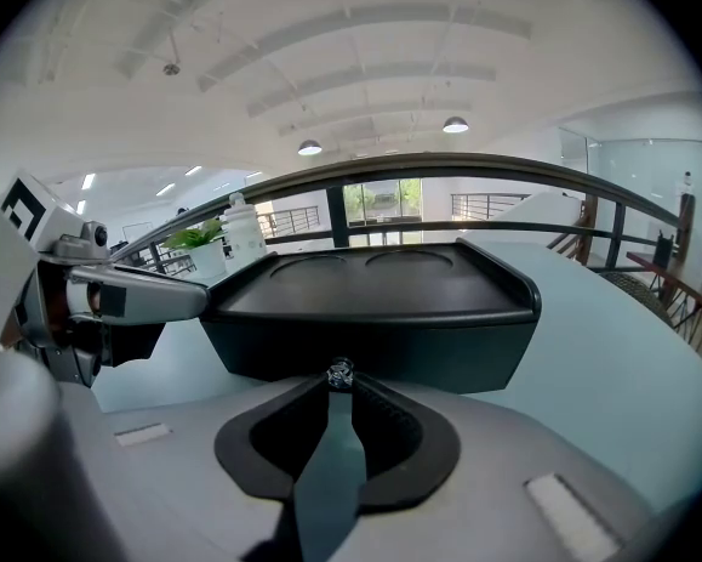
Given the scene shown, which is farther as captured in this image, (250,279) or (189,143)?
(189,143)

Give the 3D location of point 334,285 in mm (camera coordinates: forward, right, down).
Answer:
(146, -14, 4)

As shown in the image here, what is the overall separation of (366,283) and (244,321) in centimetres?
10.1

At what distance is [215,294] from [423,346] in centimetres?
17.0

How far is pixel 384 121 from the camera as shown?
439.4 centimetres

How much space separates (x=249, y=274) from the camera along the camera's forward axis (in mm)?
187

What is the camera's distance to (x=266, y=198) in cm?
65.9

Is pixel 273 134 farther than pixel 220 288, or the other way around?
pixel 273 134

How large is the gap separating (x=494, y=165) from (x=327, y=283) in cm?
70.0

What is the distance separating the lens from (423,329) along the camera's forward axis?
99 millimetres

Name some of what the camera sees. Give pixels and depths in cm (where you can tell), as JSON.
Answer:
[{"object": "small shiny knob", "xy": [338, 374]}, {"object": "flat black box", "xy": [370, 301], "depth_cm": 11.8}]

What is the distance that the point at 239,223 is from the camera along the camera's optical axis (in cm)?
34.1

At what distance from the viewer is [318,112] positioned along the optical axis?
3.626m

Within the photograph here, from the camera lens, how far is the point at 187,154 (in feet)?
7.668

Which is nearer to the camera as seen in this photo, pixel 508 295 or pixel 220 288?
pixel 508 295

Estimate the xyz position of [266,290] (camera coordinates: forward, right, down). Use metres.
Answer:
(0.149, -0.074, 0.008)

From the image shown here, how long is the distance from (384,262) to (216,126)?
4.860m

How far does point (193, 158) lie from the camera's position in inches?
98.64
